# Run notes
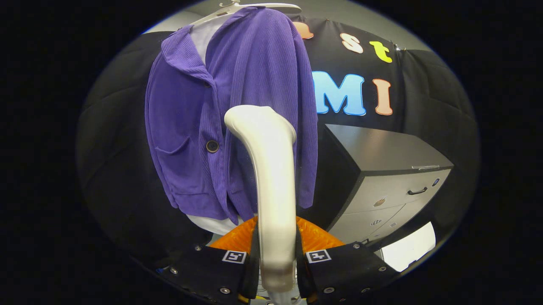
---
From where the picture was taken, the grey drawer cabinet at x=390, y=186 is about twenty-four centimetres away.
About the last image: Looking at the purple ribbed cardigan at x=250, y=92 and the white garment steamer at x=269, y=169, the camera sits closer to the white garment steamer.
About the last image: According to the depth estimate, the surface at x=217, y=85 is eighteen centimetres from the camera.
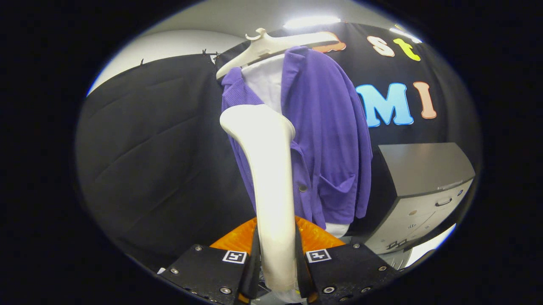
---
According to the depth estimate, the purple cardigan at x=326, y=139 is twenty-nine centimetres from the camera.
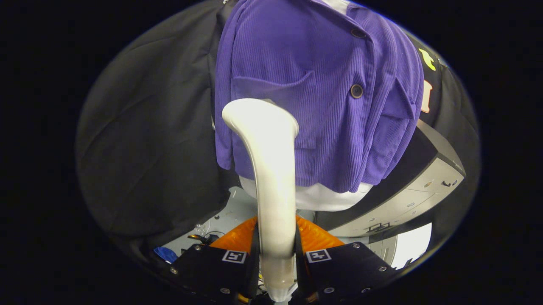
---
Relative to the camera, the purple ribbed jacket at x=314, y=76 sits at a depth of fourteen centimetres.
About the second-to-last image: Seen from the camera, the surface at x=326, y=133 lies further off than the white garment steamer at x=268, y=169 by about eighteen centimetres.
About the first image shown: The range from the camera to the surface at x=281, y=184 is eleven centimetres.
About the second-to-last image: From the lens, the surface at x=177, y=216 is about fifty-seven centimetres away.
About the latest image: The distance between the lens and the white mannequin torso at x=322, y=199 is twenty-eight centimetres.
